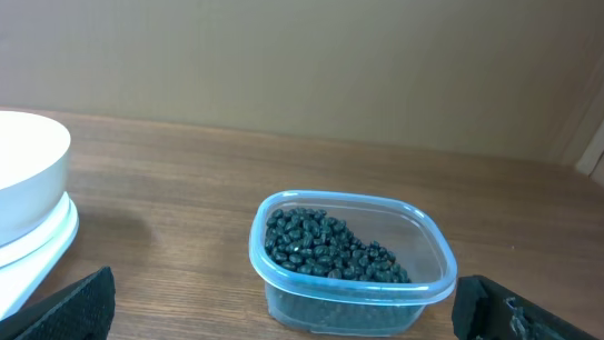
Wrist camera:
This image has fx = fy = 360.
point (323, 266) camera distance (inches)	11.0
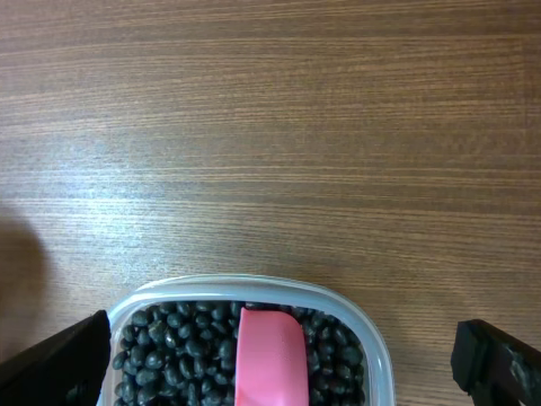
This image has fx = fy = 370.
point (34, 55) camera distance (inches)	13.1
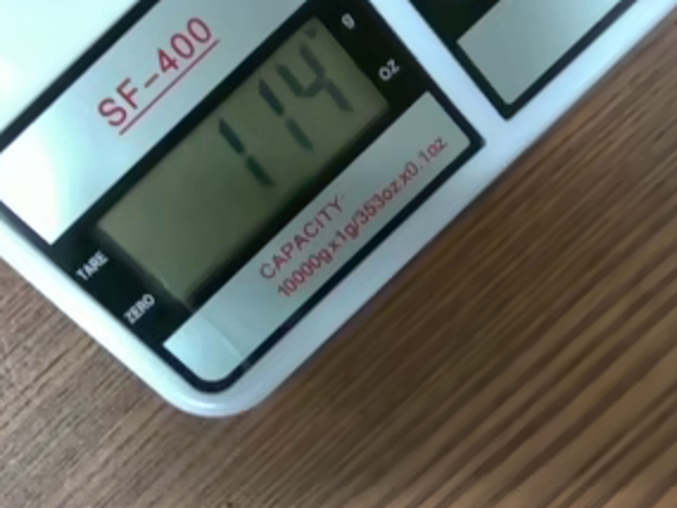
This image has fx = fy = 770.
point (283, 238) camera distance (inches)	5.4
